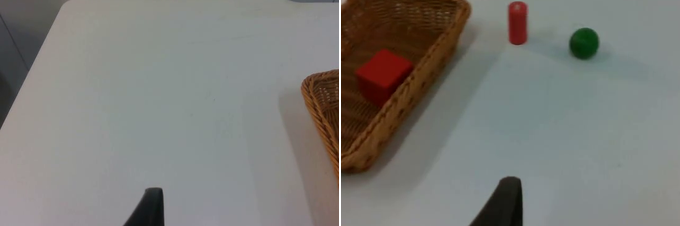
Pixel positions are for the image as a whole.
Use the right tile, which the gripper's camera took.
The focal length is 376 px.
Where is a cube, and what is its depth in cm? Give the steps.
Position in the image: (383, 73)
Edges: (363, 95), (397, 55)
Apparent size = √((397 - 363)² + (95 - 55)²) = 52 px
Real size ≈ 6.6 cm
Distance from the camera = focal length · real size / apparent size = 376 · 6.6 / 52 = 47.7 cm
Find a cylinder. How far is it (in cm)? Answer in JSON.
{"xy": [517, 22], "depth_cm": 54.9}
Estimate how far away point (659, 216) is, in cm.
39.9
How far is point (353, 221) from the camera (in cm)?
39.3
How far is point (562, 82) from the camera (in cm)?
52.8
